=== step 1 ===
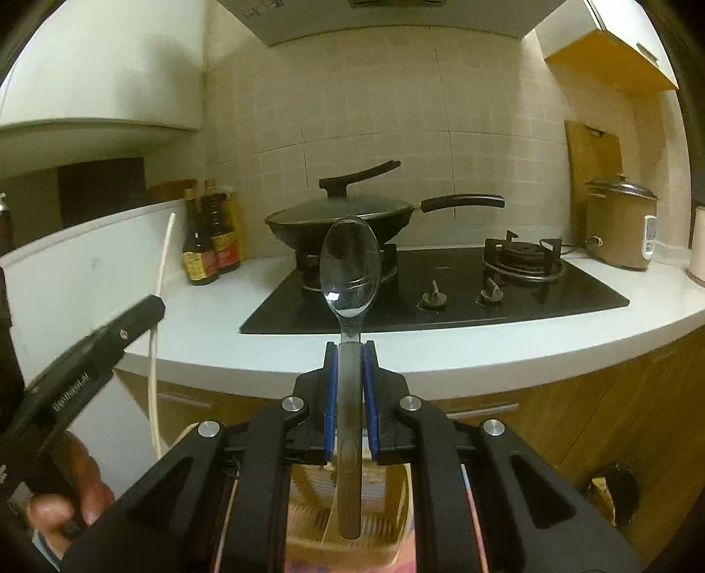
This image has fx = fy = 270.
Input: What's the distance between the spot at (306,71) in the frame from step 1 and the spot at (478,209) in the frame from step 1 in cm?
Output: 72.2cm
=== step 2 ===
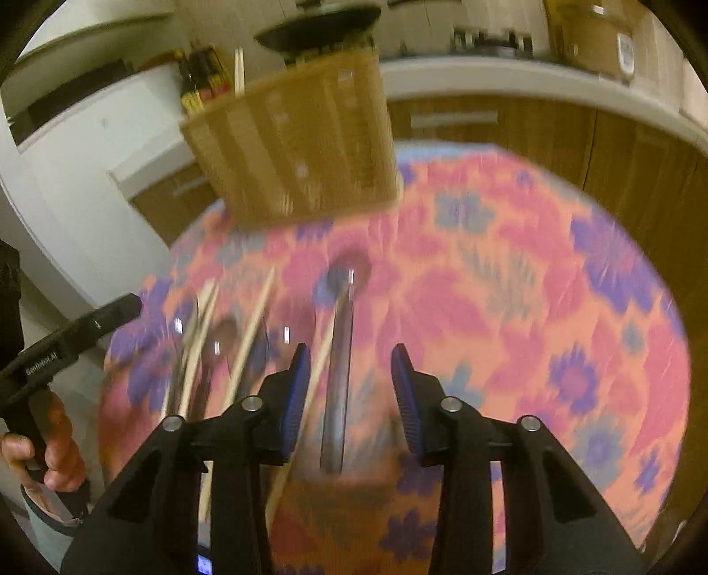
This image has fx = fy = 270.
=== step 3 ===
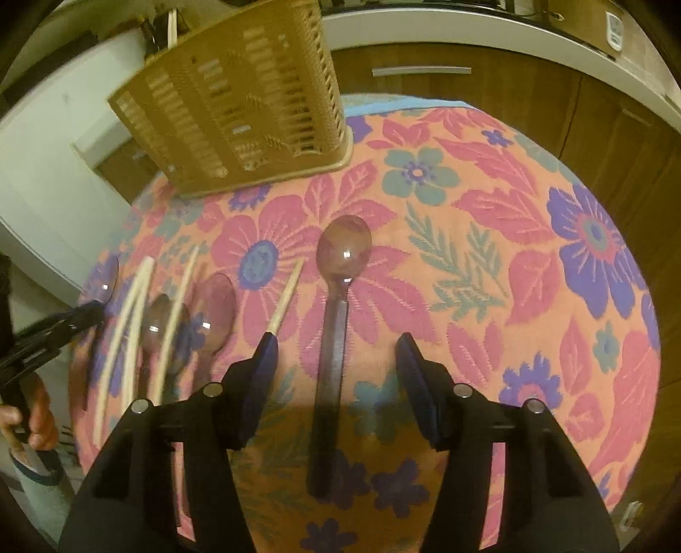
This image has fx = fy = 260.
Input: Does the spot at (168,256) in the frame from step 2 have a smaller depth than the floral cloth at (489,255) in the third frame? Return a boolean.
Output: False
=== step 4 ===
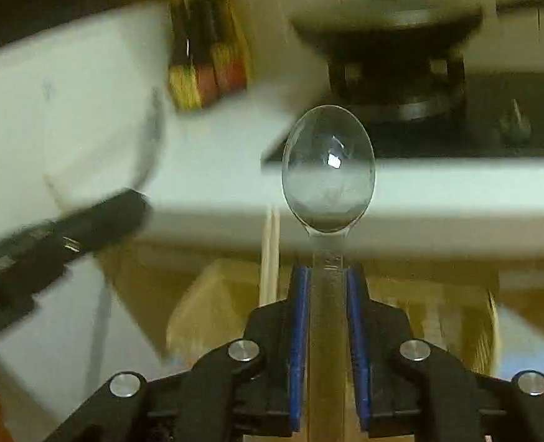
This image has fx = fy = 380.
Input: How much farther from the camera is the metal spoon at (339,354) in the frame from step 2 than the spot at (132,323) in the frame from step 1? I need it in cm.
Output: 5.2cm
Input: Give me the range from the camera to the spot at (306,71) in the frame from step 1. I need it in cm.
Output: 66.0cm
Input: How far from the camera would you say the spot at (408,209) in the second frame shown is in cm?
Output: 24.4cm
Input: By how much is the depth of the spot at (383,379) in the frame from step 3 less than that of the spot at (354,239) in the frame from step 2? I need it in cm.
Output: 11.3cm
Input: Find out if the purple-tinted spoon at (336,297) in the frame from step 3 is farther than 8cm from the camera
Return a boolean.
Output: True
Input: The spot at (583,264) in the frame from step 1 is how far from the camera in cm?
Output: 53.2cm
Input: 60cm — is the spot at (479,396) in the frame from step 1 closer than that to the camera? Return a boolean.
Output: True
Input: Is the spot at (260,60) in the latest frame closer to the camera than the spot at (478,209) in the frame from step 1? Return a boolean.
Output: False
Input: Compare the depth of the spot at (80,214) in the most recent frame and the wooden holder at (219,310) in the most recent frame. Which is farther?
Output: The wooden holder at (219,310) in the most recent frame
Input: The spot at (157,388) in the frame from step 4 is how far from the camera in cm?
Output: 7.4cm
